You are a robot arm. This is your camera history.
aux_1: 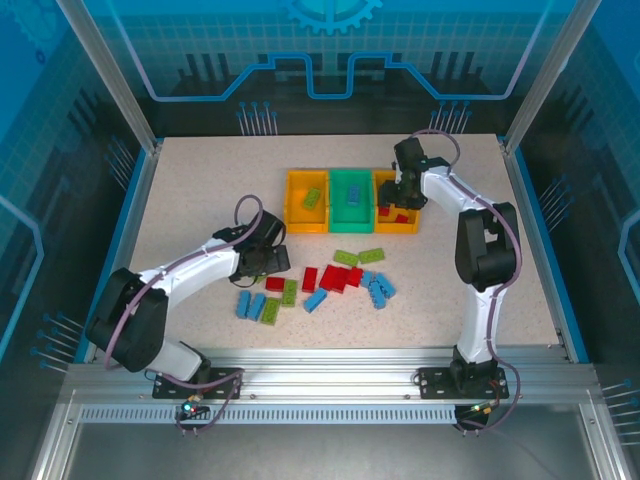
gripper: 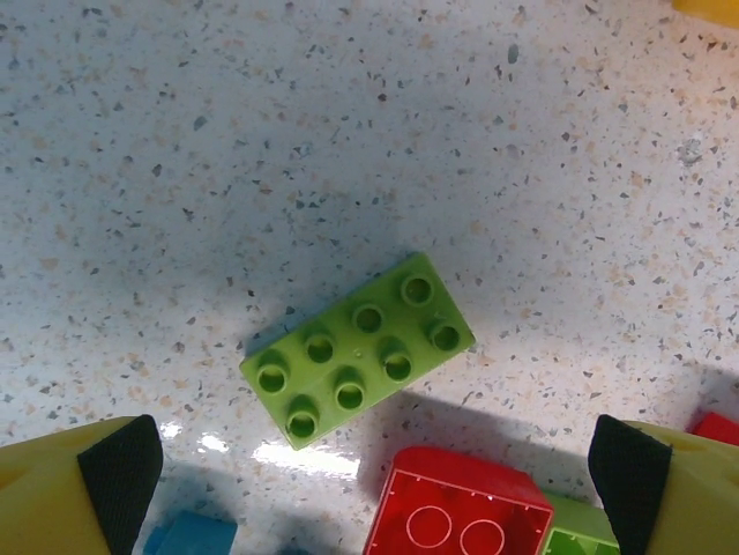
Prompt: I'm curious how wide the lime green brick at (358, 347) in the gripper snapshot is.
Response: 3.2 cm

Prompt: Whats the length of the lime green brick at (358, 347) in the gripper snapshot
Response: 6.3 cm

